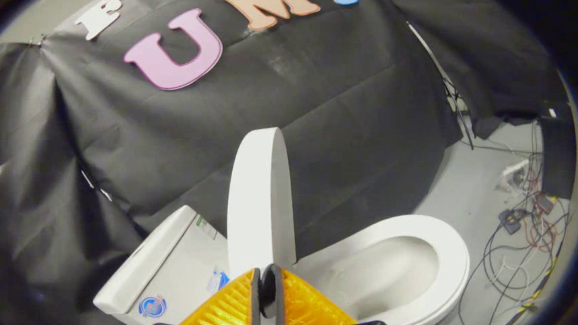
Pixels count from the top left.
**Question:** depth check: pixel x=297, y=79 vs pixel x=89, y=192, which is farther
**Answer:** I'd go with pixel x=297, y=79.

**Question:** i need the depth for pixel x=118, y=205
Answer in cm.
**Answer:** Roughly 52.9 centimeters.

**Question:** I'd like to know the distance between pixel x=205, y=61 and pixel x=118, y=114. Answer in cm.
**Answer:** It comes to 35.0 centimeters.

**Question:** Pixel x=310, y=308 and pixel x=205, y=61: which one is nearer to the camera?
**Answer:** The closer one is pixel x=310, y=308.

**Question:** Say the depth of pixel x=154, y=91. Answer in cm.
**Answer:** 58.3 centimeters or so.

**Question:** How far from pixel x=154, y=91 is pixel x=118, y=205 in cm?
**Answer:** ~43.3 centimeters

